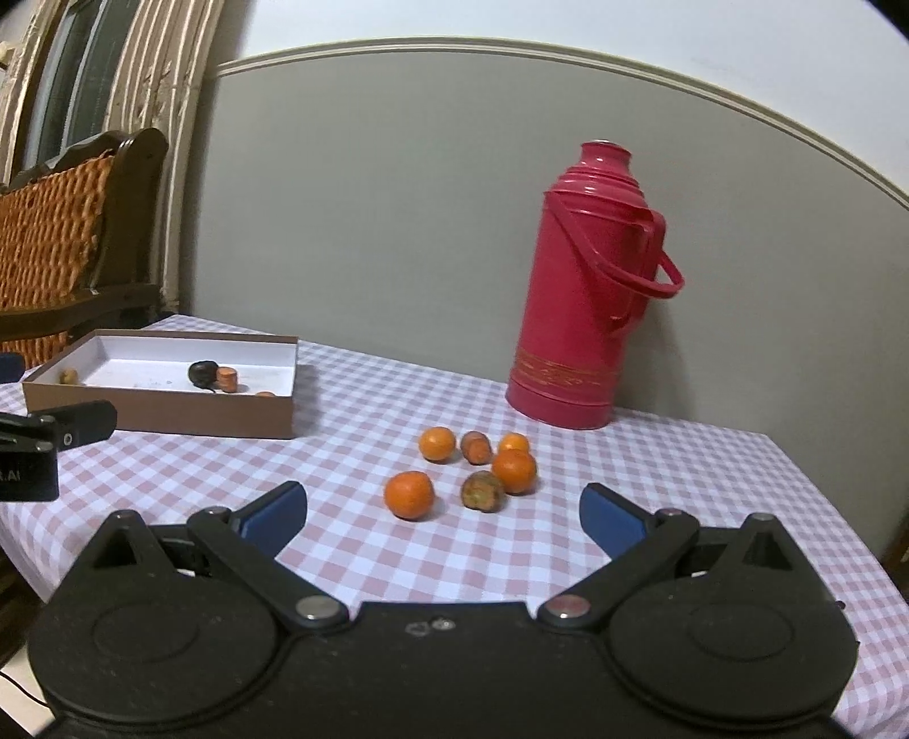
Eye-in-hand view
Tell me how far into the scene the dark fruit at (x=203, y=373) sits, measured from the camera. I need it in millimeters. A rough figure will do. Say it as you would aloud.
Four hundred fifty-three millimetres.
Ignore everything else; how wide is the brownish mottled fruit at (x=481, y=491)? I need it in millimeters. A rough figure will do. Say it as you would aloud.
Thirty-six millimetres.
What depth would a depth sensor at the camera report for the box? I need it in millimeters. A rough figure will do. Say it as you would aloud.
Four hundred sixty-six millimetres.
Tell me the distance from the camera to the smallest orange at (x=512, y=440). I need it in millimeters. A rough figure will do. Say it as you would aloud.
Four hundred eighteen millimetres.
